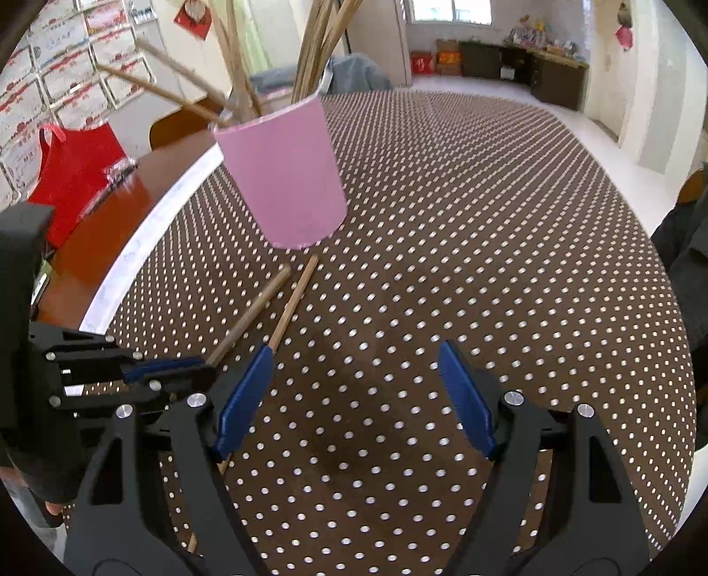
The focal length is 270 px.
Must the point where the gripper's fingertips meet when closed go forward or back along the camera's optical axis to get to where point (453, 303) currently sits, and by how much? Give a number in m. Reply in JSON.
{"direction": "forward", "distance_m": 0.033}

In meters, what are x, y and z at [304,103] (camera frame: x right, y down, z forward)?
(-0.029, -0.100, 0.137)

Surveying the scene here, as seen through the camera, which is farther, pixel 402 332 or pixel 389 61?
pixel 389 61

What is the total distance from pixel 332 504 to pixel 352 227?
0.19m

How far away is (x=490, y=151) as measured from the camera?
10.57 inches

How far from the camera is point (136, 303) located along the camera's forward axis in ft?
0.70

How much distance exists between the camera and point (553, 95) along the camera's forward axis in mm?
2054

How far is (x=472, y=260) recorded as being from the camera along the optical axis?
179 mm

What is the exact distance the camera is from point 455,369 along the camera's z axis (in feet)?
0.29

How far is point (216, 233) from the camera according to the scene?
0.823ft

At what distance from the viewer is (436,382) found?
0.13 m

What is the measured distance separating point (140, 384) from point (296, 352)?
0.10 metres

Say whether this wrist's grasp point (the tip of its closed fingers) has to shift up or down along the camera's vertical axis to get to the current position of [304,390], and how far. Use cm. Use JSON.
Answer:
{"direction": "down", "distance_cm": 2.9}

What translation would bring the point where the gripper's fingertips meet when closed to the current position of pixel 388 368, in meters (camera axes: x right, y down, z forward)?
(0.018, 0.015, 0.015)

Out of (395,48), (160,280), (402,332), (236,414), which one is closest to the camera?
(236,414)

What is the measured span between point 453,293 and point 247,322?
0.453 feet

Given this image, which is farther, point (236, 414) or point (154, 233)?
point (154, 233)

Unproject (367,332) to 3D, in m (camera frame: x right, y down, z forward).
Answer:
(0.008, 0.035, 0.160)

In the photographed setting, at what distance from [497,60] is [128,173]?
4.37 meters

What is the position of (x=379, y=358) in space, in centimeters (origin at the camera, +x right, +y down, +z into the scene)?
(1.5, 4.7, 14.9)

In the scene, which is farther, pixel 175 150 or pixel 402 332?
pixel 175 150

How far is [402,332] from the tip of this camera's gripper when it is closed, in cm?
3.8

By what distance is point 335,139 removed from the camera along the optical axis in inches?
13.27

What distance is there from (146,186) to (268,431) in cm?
55.4

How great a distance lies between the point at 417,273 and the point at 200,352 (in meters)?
0.16

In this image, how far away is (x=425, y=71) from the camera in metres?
3.19

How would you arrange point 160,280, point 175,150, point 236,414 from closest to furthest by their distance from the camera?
point 236,414 < point 160,280 < point 175,150
